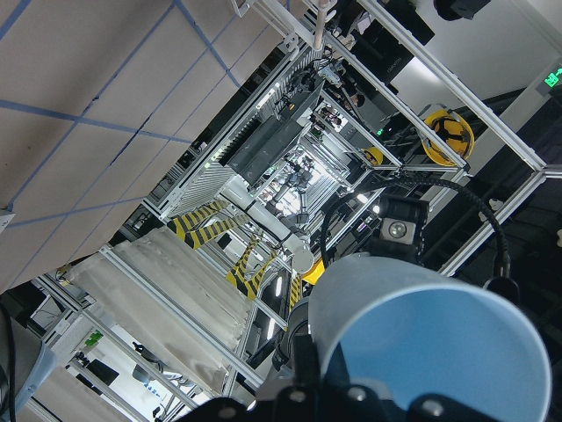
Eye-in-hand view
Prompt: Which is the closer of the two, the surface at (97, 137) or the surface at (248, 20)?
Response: The surface at (97, 137), I think.

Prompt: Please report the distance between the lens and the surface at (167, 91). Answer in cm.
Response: Around 84.8 cm.

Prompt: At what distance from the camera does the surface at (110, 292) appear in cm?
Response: Around 237.0 cm.

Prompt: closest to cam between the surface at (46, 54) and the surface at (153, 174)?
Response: The surface at (46, 54) is the nearer one.

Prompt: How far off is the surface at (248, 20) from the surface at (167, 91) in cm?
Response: I'd say 26.3 cm.

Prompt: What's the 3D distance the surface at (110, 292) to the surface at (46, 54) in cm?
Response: It's about 213.5 cm.

